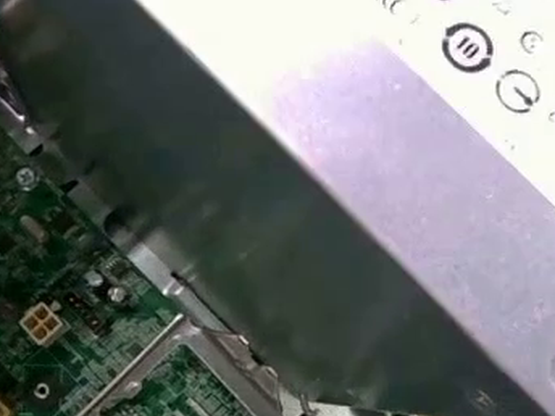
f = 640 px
the grey power supply at column 383, row 134 camera depth: 7.9 cm.
sensor-to-surface at column 105, row 131 distance: 14.4 cm.
the surface at column 381, row 126 camera range: 8.0 cm.
lens-to-surface at column 229, row 207 distance: 11.3 cm.
the surface at column 66, row 387 depth value: 19.5 cm.
viewer distance to the surface at column 284, row 176: 8.4 cm.
